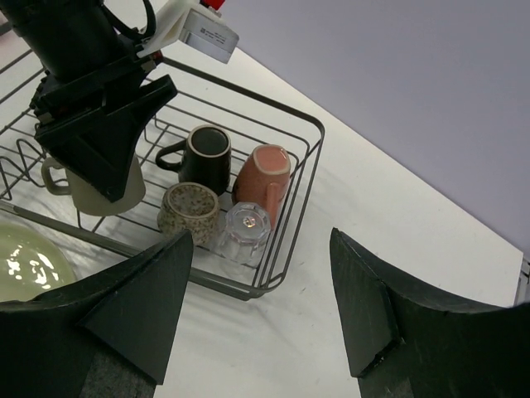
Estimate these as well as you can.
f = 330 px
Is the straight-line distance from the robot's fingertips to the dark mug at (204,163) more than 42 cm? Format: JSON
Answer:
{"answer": false}
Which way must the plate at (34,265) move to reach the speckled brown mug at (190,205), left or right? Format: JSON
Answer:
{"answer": "right"}
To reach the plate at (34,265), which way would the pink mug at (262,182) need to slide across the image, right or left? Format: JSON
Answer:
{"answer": "left"}
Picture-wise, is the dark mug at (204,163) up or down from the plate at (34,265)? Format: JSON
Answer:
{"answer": "up"}
